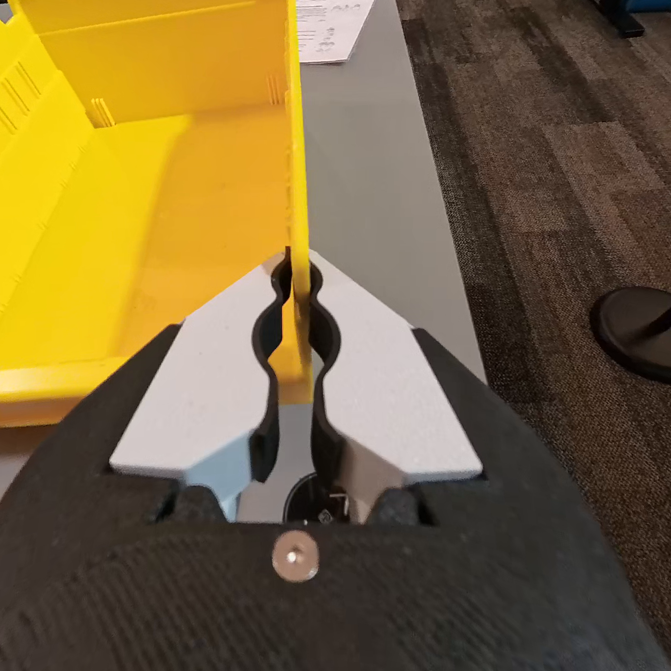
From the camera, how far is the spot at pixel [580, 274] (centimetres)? ~109.1 centimetres
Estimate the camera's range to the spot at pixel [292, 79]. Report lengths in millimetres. ~163 millimetres
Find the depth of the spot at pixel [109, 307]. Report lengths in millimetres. ~219 millimetres
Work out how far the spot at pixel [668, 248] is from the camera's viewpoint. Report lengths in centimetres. ~111.5 centimetres
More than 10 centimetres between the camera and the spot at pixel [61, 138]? yes
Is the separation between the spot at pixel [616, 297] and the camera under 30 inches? no
